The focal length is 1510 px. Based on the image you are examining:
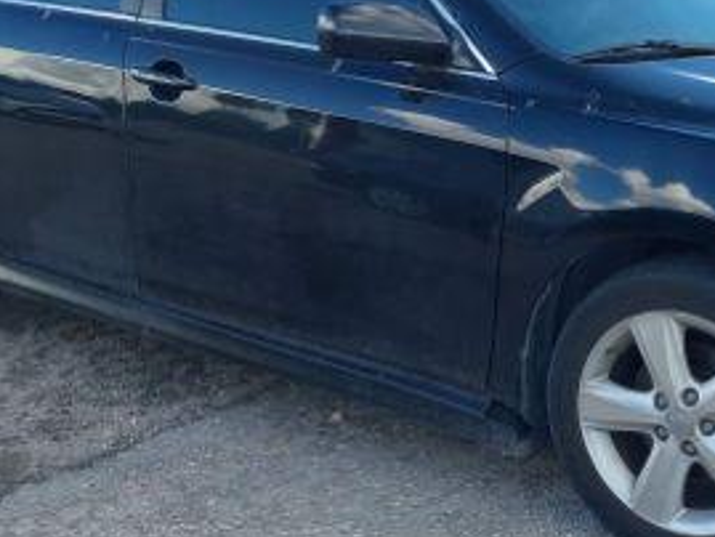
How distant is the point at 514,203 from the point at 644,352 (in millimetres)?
476

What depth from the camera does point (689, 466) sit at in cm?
338

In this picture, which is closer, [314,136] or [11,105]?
[314,136]

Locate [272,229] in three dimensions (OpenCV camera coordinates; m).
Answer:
(-0.22, -0.10, 4.09)

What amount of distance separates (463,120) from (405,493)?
100 centimetres

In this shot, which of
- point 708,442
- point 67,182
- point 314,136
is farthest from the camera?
point 67,182

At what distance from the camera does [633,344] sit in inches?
135

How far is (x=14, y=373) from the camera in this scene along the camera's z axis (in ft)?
16.4

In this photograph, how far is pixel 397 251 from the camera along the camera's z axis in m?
3.81

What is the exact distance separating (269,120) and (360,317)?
0.57 meters

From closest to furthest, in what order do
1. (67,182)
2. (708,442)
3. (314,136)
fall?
(708,442) → (314,136) → (67,182)

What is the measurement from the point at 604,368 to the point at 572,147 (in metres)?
0.52

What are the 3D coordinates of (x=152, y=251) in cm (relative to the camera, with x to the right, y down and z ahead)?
(-59, -5, 447)

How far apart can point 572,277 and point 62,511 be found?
1.44 metres

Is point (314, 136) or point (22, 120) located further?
point (22, 120)

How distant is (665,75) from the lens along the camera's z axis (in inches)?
138

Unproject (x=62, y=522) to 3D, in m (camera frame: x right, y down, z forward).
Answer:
(-0.73, 0.63, 3.85)

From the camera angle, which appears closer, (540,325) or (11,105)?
(540,325)

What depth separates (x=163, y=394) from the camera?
4744 mm

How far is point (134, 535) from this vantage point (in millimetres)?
3756

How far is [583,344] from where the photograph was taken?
346 centimetres

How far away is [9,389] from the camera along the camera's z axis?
4848mm

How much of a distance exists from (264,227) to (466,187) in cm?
71
